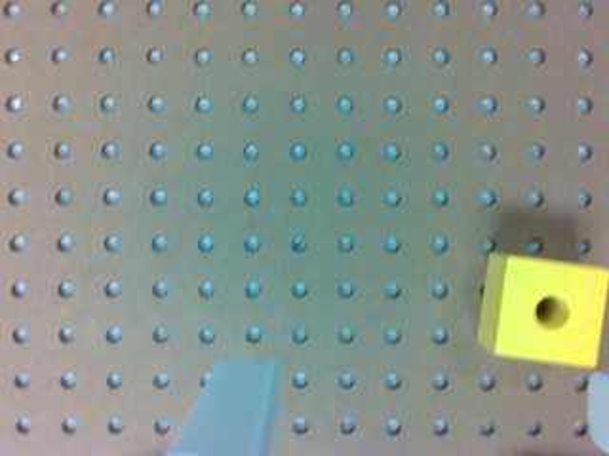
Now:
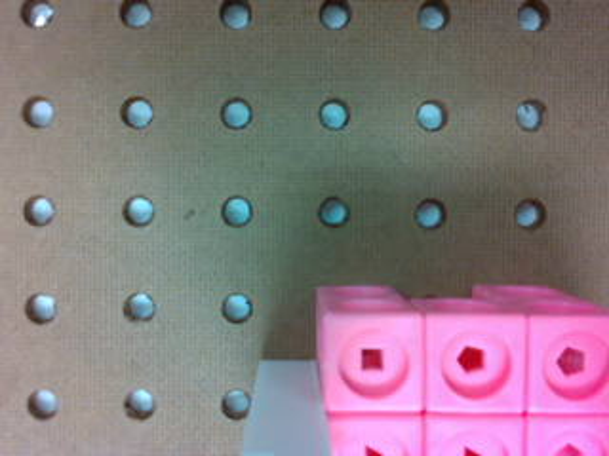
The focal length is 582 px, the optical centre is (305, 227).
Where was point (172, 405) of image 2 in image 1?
out of view
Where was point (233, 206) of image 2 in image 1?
out of view
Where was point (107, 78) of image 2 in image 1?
[54, 413]
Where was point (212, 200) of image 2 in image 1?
out of view
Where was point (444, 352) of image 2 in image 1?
out of view
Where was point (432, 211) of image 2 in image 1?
out of view
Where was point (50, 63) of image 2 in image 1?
[28, 406]
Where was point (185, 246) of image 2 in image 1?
out of view
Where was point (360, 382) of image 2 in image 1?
out of view
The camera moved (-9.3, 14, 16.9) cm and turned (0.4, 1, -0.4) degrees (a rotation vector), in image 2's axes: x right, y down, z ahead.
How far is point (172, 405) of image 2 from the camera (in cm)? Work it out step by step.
Match in image 1: out of view, so can't triangulate
Estimated depth ≈ 15.2 cm
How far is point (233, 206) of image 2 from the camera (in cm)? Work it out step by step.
Match in image 1: out of view, so can't triangulate
Estimated depth ≈ 15.1 cm
